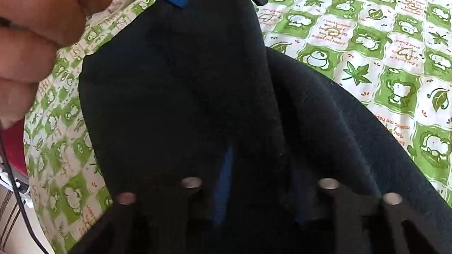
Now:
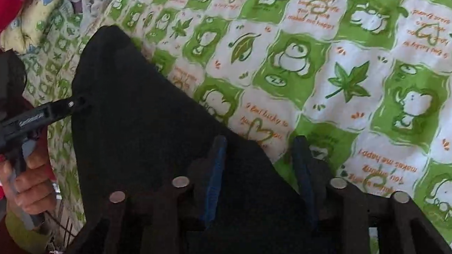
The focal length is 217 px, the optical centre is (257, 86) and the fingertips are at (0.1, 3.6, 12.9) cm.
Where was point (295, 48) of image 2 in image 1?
[318, 54]
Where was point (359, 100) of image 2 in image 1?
[364, 85]
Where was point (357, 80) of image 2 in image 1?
[362, 73]
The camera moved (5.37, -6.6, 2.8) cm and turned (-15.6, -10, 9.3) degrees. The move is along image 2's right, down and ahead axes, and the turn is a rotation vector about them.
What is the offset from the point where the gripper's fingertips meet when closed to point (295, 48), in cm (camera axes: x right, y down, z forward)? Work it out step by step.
Same point in image 1: (318, 54)
Lens distortion: small
Without the rotation = (318, 54) rotated by (15.6, 10, -9.3) degrees = (357, -30)
Disparity in y = -30 − 48 = -78 px
Pixels from centre = -30 − 86 = -116 px
Depth = (focal length × move down − pixels from centre × move ahead) / disparity = (217 × (-6.6) − (-116) × 2.8) / (-78) = (-1432.2 − (-324.8)) / (-78) = -1107.4 / (-78) = 14.2 cm
Right of the camera = (x − centre x) × depth / focal length = (295 − 257) × 14.2 / 217 = 2.5 cm
Down from the camera = (y − centre y) × depth / focal length = (48 − 86) × 14.2 / 217 = -2.5 cm
Offset = (right, down, depth) − fingertips = (2.5, -2.5, 14.2) − (0.1, 3.6, 12.9) = (2.4, -6.1, 1.3) cm
Between the fingers? no
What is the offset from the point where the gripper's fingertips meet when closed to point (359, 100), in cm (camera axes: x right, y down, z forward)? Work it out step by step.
Same point in image 1: (364, 85)
Lens distortion: significant, but it mostly cancels in the depth
Without the rotation = (364, 85) rotated by (15.6, 10, -9.3) degrees = (417, -4)
Disparity in y = -4 − 100 = -104 px
Pixels from centre = -4 − 86 = -90 px
Depth = (focal length × move down − pixels from centre × move ahead) / disparity = (217 × (-6.6) − (-90) × 2.8) / (-104) = (-1432.2 − (-252)) / (-104) = -1180.2 / (-104) = 11.3 cm
Right of the camera ≈ 5.7 cm
Down from the camera ≈ 0.8 cm
Offset = (right, down, depth) − fingertips = (5.7, 0.8, 11.3) − (0.1, 3.6, 12.9) = (5.6, -2.8, -1.6) cm
Between the fingers? no
